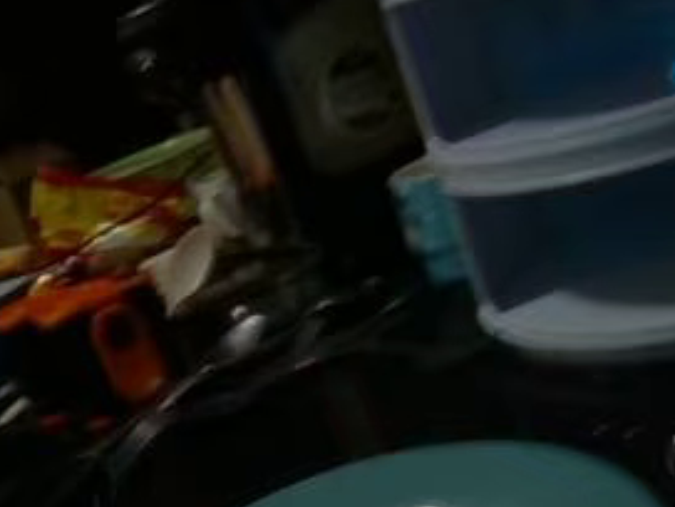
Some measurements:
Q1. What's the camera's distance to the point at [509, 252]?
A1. 55 centimeters

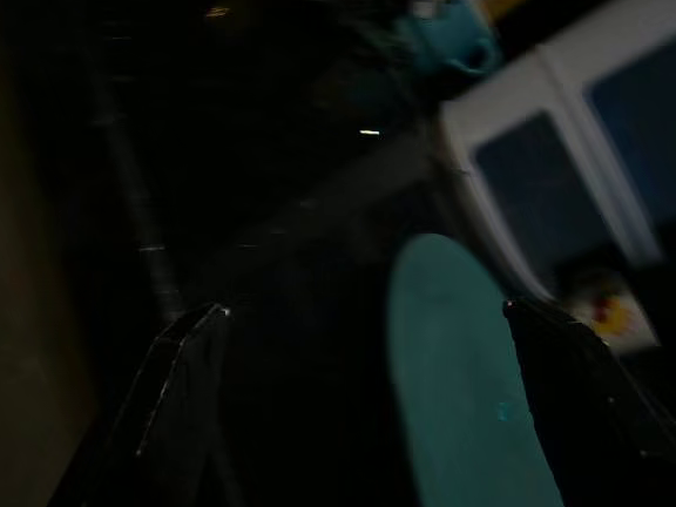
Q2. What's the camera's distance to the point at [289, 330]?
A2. 17 centimeters

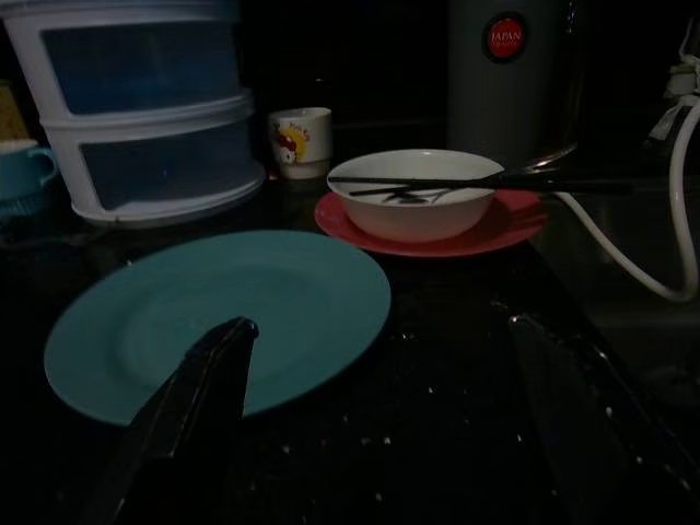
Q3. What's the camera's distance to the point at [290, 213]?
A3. 50 centimeters

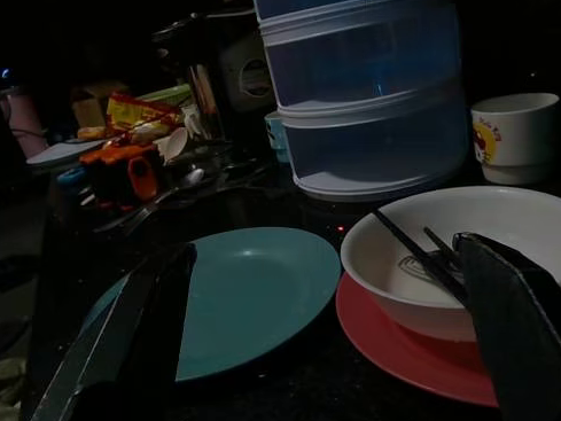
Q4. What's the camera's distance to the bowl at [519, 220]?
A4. 33 centimeters

